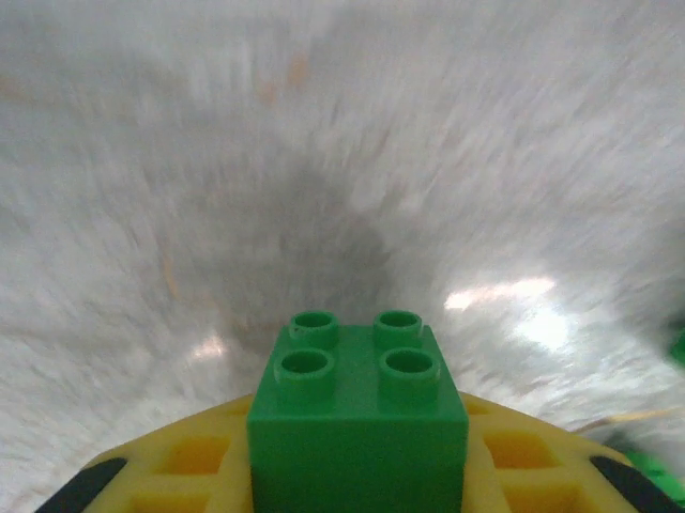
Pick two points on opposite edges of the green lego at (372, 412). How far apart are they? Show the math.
Actual size ≈ 3.1 cm
Edges: (249, 412), (466, 412)
Apparent size = 466 - 249 = 217 px
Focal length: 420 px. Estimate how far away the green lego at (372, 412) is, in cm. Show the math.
Distance = focal length * actual size / apparent size = 420 * 3.1 / 217 = 6.0 cm
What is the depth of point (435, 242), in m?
0.102
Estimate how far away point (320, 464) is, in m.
0.061
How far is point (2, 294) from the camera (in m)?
0.099
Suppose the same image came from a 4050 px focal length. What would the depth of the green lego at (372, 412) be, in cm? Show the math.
Distance = focal length * actual size / apparent size = 4050 * 3.1 / 217 = 57.9 cm
